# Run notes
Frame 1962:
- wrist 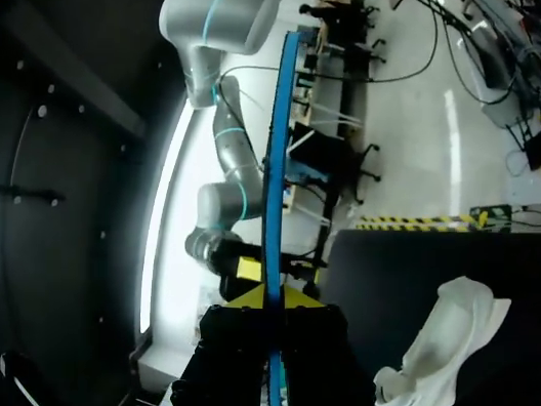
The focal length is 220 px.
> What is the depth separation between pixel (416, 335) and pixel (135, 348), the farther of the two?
approximately 2.19 metres
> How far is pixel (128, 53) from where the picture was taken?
approximately 1.97 metres
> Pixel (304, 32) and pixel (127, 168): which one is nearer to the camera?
pixel (127, 168)
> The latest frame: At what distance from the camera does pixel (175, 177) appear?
approximately 3.14 metres
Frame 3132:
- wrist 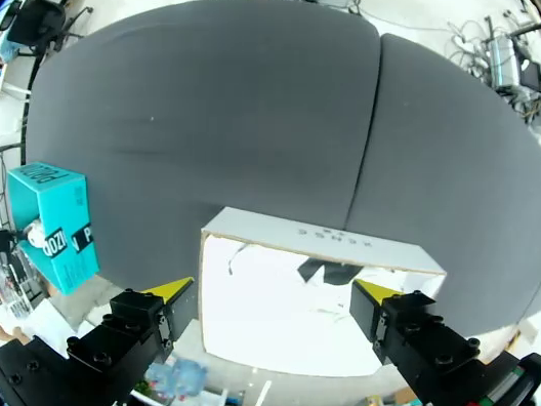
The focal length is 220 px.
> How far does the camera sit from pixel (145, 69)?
approximately 0.31 metres
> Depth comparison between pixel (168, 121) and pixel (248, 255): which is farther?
pixel (168, 121)
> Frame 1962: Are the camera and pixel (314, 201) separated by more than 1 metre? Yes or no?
yes
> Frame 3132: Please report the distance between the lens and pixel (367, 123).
approximately 0.30 metres
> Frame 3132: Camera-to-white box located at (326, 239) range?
approximately 0.31 metres
